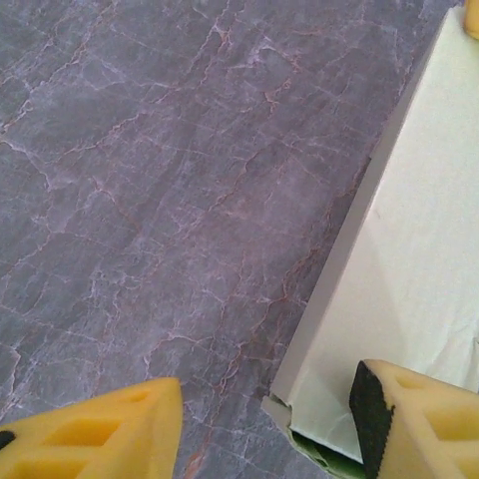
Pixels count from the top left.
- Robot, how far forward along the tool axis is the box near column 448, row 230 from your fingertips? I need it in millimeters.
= 33
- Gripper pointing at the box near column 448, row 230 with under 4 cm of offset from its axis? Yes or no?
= no
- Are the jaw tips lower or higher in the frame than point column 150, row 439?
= higher
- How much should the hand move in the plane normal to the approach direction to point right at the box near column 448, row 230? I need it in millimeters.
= right by 51, up by 26
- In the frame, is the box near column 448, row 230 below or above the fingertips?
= above
